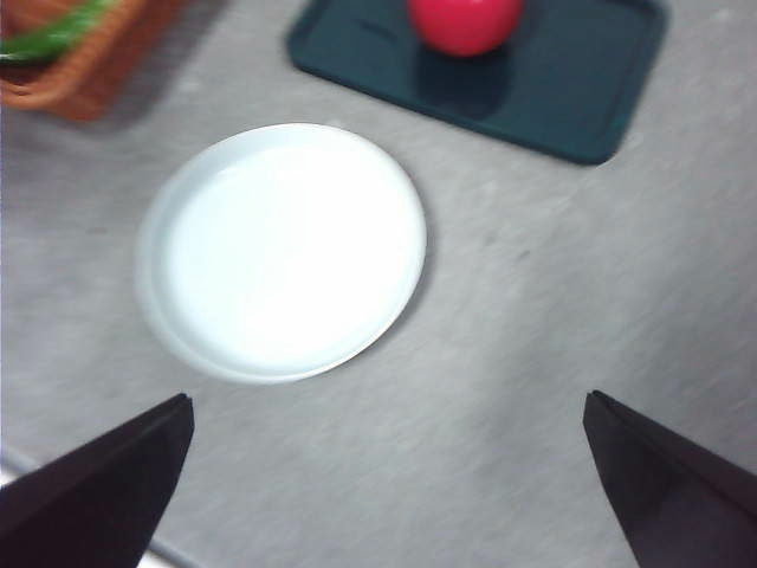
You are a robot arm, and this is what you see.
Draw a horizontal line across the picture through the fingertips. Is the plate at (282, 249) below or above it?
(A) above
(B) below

A

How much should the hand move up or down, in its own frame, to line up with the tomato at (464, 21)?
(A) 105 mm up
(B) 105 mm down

A

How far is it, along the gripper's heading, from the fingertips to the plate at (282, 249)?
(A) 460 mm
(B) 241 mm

B

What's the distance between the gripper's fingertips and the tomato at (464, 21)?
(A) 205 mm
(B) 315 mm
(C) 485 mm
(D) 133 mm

B

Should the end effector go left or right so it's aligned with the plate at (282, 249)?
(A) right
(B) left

B

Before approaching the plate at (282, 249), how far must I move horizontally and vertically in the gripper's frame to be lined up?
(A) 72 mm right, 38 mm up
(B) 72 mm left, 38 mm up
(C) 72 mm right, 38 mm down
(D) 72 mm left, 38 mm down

D

